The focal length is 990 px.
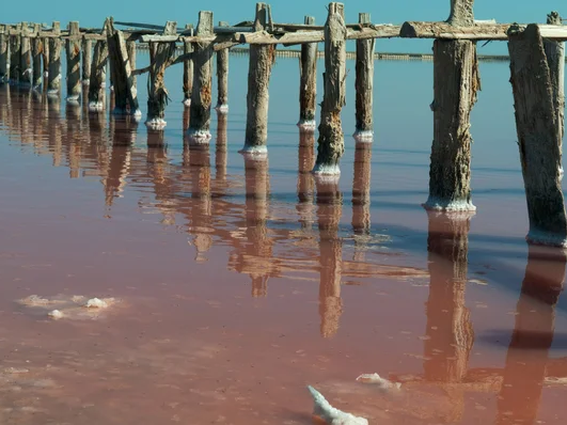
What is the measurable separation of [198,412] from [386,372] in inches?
44.6

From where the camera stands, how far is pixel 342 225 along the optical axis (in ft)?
30.1

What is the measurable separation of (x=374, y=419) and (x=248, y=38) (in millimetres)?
8760

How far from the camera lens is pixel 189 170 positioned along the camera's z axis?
1257 cm

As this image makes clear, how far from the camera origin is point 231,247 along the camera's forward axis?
26.1ft

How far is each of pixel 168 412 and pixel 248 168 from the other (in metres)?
8.61

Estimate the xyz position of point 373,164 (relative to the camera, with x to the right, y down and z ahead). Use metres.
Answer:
(1.28, -0.68, 14.08)

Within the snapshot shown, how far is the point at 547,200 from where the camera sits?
26.9 ft

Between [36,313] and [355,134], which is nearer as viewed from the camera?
[36,313]

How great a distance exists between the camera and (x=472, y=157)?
1552cm

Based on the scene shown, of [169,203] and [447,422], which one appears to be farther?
[169,203]

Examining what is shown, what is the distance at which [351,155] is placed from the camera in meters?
15.0

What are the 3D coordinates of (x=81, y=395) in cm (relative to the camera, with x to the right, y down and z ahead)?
(-95, 87, 466)

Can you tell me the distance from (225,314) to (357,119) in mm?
11493

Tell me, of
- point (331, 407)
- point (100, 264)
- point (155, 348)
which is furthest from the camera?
point (100, 264)

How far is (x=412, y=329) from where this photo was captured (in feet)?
19.5

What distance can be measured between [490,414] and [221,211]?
5.25 meters

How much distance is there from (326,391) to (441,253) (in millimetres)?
3476

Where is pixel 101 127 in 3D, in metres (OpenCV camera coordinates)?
(-3.33, -1.56, 18.08)

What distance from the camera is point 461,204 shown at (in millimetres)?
9628

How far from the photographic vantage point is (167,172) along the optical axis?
12283 mm

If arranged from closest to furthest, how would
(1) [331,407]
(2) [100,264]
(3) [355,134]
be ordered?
1. (1) [331,407]
2. (2) [100,264]
3. (3) [355,134]

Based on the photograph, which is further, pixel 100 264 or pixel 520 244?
pixel 520 244
